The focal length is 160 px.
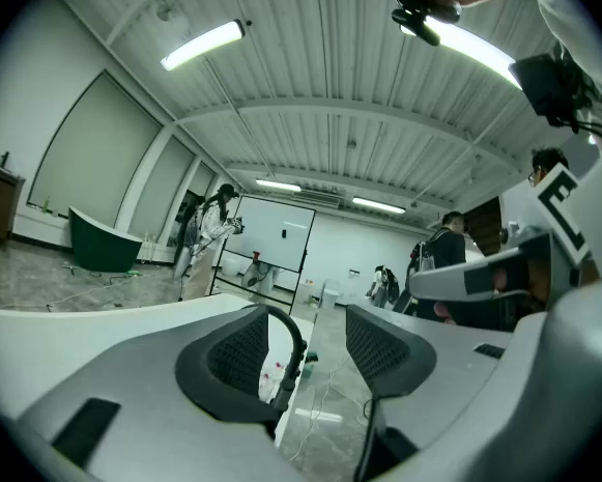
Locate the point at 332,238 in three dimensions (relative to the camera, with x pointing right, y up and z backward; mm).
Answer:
(989, 62, -4906)

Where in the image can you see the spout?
(296, 345)

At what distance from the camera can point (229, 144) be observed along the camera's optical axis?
3.088 m

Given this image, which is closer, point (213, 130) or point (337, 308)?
point (213, 130)

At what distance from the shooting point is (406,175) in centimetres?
278.4

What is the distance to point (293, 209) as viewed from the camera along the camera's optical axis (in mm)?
2524

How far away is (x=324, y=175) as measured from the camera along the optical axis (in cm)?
355.6

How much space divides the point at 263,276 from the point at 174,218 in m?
2.617

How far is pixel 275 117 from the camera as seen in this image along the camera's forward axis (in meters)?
2.197

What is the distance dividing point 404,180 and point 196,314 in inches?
162.04

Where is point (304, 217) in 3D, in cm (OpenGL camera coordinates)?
(4.9, 38.3, -248.0)

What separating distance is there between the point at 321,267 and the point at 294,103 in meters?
4.223

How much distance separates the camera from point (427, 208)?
137.66 inches

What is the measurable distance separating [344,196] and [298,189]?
1351mm

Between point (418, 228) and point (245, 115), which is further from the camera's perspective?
point (418, 228)

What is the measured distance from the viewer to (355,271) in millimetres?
4733

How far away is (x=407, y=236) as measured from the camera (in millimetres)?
4670
